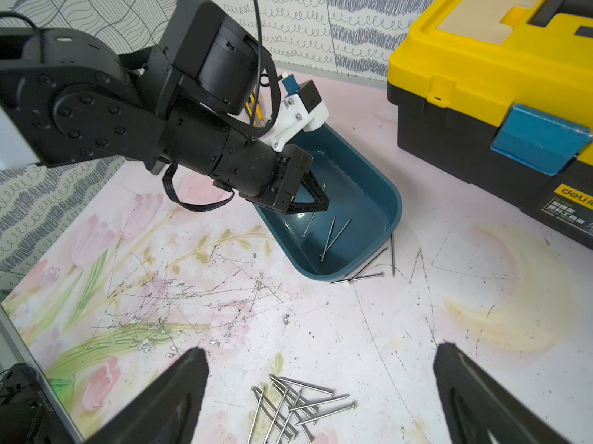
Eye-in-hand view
Measured against the claw, the storage box at (532, 91) lies right.
To bring the jaws onto the storage box at (532, 91) vertically in the wrist view, the gripper should travel 0.082m up.
Ignoring sideways offset, the nail at (352, 406) is ahead of the fingertips along the approach axis by 0.108m.
The alignment correction needed for the nail at (352, 406) in the gripper's own frame is 0.039m right and 0.230m down.
